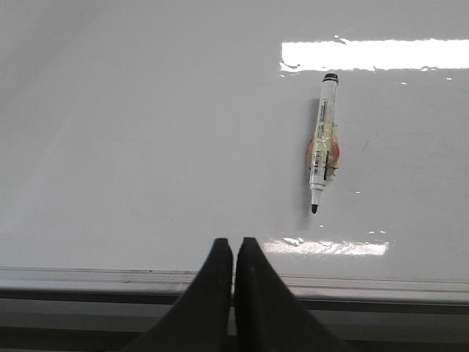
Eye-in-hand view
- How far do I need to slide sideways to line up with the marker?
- right by 0.087 m
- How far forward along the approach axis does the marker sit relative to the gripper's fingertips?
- 0.219 m
